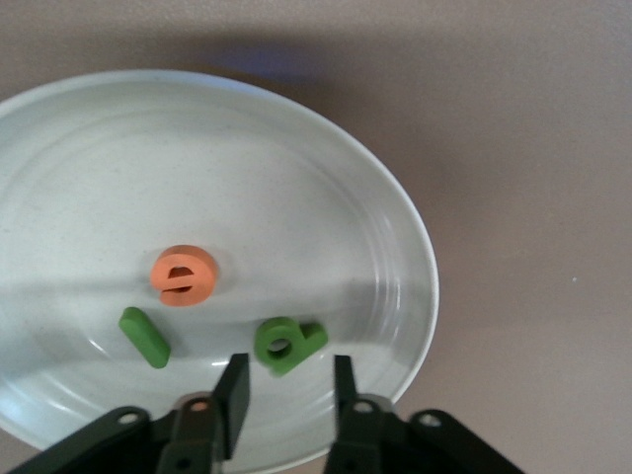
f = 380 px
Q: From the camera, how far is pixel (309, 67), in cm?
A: 13.5
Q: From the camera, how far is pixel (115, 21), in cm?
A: 12.2
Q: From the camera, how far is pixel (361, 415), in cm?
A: 11.3
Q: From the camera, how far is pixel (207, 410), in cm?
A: 11.6
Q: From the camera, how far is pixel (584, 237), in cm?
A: 18.1
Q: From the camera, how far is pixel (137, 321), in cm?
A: 16.6
